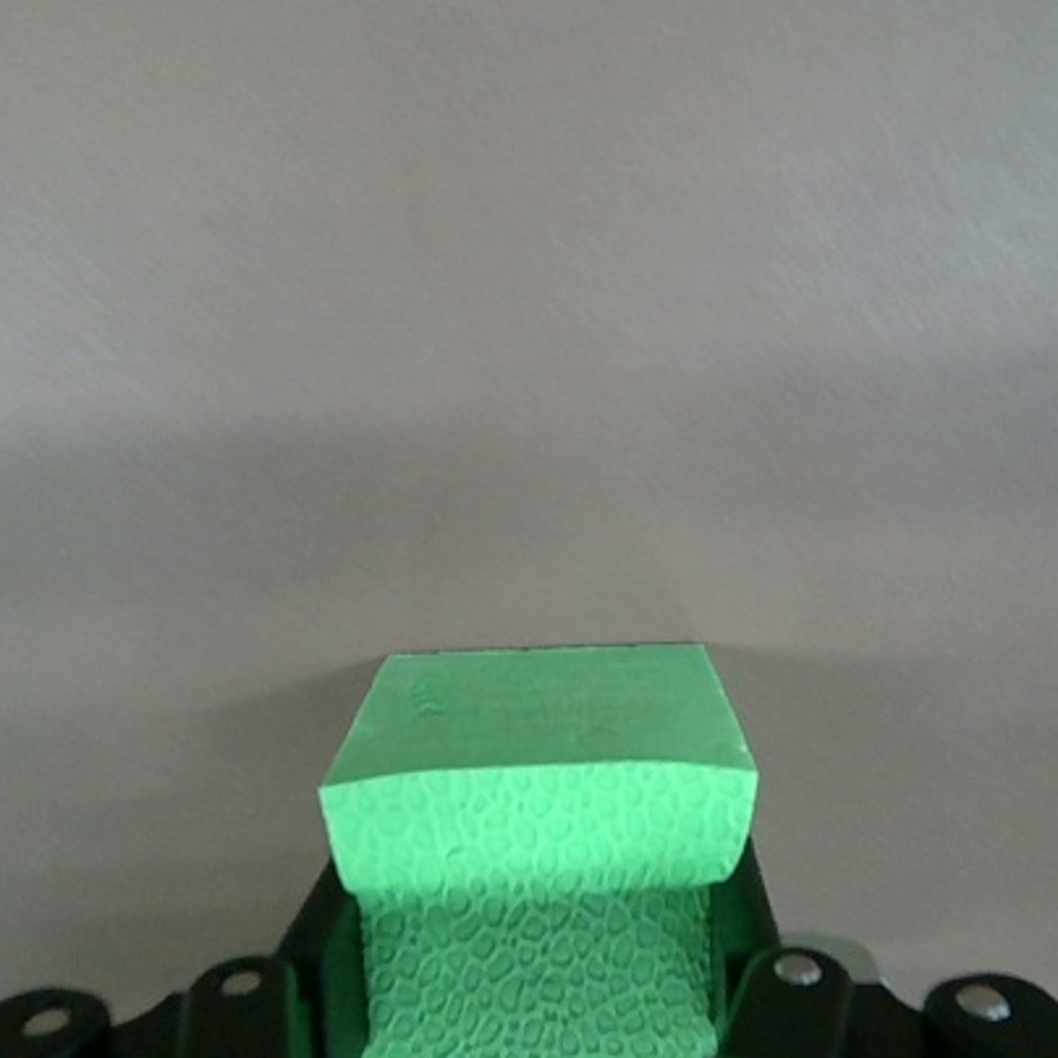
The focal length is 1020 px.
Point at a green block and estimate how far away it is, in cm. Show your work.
Location: (538, 810)
Edge pixels: (352, 890), (705, 890)
Size in pixels = 705 - 352 = 353 px
Physical size: about 4.8 cm
Distance = focal length * physical size / size in pixels = 1020 * 4.8 / 353 = 13.9 cm
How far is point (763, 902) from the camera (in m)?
0.136
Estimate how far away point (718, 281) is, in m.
0.187
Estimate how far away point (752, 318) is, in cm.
18.9
